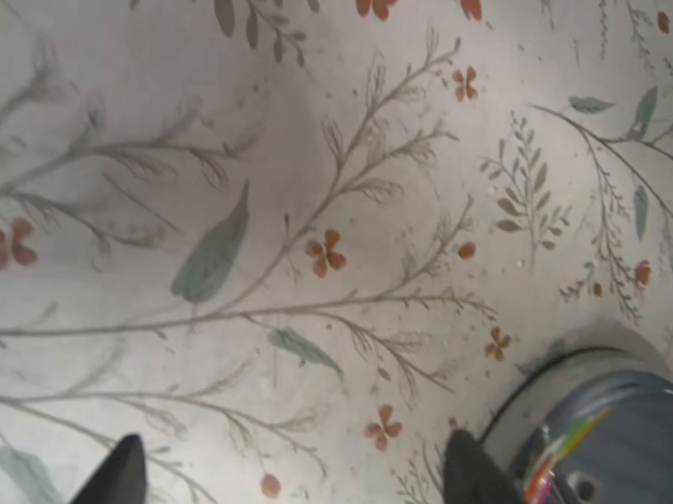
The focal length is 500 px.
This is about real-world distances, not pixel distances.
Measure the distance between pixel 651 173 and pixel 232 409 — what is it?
20.4cm

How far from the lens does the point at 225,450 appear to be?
0.509 feet

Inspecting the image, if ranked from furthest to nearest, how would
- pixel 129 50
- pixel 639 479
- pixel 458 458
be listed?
pixel 639 479, pixel 129 50, pixel 458 458

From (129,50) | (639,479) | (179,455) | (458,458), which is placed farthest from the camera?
(639,479)

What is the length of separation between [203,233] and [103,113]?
40 millimetres

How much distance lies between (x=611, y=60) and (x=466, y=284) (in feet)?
0.361

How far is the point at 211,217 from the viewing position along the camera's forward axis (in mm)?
140

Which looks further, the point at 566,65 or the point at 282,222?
the point at 566,65

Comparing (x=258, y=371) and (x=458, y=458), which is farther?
(x=258, y=371)

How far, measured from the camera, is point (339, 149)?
0.156 meters

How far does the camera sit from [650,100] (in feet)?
0.743

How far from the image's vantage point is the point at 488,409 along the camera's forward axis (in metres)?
0.208

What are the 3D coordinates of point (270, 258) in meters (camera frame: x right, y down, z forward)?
(-0.020, 0.001, 0.151)

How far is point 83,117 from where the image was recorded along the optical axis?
4.67 inches

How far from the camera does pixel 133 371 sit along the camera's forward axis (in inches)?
5.40

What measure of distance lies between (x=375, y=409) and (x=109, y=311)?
0.094 m

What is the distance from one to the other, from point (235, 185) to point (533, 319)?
134 millimetres

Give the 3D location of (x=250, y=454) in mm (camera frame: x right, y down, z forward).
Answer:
(-27, 56, 159)

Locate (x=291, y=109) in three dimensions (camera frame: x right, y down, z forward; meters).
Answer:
(-0.014, -0.040, 0.146)

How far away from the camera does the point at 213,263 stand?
14.3cm

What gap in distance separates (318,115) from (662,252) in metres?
0.185

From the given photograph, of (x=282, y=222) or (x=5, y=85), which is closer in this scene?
(x=5, y=85)

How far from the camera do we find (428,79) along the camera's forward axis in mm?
168
